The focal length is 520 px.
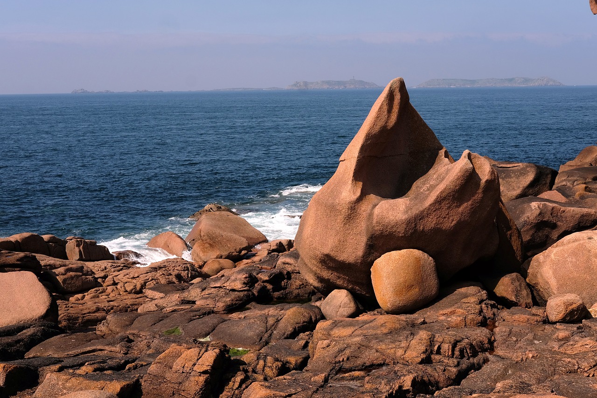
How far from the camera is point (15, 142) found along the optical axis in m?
74.5

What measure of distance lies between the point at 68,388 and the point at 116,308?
8.40 m

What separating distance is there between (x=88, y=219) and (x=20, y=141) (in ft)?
154

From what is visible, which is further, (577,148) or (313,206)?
(577,148)

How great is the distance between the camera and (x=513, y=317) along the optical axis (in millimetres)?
12633

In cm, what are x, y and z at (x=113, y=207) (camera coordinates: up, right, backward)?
(-64, -1403, -3966)

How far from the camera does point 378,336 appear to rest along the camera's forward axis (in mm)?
11609

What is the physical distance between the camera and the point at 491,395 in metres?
8.80

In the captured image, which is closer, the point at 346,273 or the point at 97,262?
the point at 346,273

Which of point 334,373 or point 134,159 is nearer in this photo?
point 334,373

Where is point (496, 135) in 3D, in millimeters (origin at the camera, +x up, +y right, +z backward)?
(8919, 27702, -73125)

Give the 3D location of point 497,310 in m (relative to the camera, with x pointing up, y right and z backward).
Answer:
(-2.79, 4.97, -13.07)

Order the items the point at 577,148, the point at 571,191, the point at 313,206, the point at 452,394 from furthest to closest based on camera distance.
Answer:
the point at 577,148 > the point at 571,191 > the point at 313,206 > the point at 452,394

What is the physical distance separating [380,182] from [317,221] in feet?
7.21

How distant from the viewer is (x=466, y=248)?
1389cm

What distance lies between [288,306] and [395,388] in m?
6.26

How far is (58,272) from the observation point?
19.9m

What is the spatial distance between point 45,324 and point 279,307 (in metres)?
6.58

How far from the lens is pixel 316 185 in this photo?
46.0 m

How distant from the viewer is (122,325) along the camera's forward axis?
15.4 metres

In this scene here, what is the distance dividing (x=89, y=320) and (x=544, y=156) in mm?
49717

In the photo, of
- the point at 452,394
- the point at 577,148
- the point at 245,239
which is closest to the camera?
the point at 452,394

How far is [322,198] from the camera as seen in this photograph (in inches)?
558
